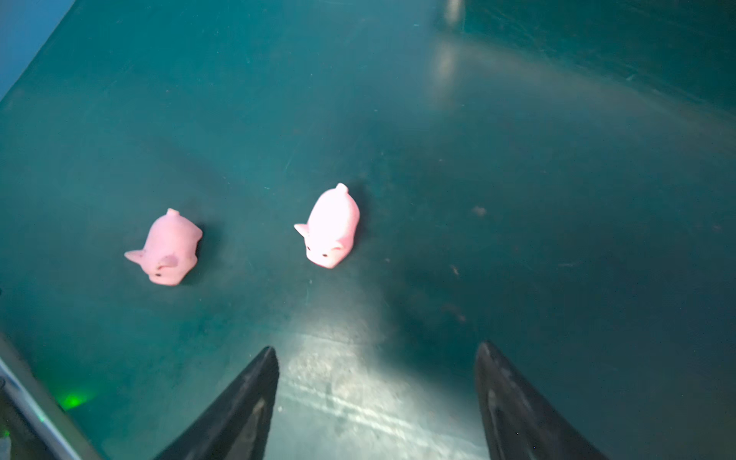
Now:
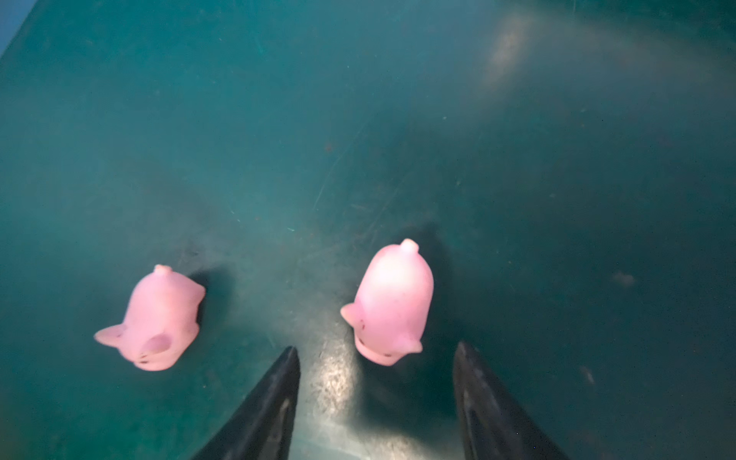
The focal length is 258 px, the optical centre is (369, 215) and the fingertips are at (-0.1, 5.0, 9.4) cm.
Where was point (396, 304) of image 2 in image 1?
[331, 223]
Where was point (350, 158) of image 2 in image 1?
[311, 138]
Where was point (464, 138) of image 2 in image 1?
[388, 124]
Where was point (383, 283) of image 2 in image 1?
[323, 210]
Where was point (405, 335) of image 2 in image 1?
[337, 244]
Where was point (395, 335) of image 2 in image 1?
[329, 240]
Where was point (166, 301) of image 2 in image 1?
[175, 232]
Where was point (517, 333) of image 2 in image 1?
[414, 247]
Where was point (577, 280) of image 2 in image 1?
[452, 213]
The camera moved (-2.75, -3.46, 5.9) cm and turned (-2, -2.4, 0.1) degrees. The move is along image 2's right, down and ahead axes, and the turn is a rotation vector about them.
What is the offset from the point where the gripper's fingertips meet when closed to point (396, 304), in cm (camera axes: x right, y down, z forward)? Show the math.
In image 1: (331, 223)
Lens distortion: small
Corrected for the turn = (331, 223) rotated by (2, 2.4, -0.1) degrees = (342, 214)
Disparity in y = 214 - 304 = -90 px
Pixels from centre = 214 - 215 = -1 px
Depth = (focal length · move down - pixels from centre · move ahead) / disparity = (258 · (-3.46) - (-1) · 5.9) / (-90) = (-892.68 - (-5.9)) / (-90) = -886.78 / (-90) = 9.9 cm
Right of the camera ≈ 1.1 cm
Down from the camera ≈ 3.2 cm
From the fingertips = (right, down, depth) - fingertips = (1.1, 3.2, 9.9) - (-0.1, 5.0, 9.4) = (1.2, -1.8, 0.5) cm
Would closing now pinch that exact spot? maybe
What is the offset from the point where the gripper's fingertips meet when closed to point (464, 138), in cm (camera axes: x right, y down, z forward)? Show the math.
In image 1: (388, 124)
Lens distortion: small
Corrected for the turn = (388, 124) rotated by (2, 2.4, -0.1) degrees = (399, 113)
Disparity in x = 399 - 464 = -65 px
Pixels from centre = 399 - 369 = 30 px
Depth = (focal length · move right - pixels from centre · move ahead) / disparity = (258 · (-2.75) - 30 · 5.9) / (-65) = (-709.5 - 177) / (-65) = -886.5 / (-65) = 13.6 cm
Right of the camera ≈ 5.0 cm
Down from the camera ≈ -3.8 cm
From the fingertips = (right, down, depth) - fingertips = (5.0, -3.8, 13.6) - (-0.1, 5.0, 9.4) = (5.1, -8.8, 4.2) cm
Would closing now pinch that exact spot? no
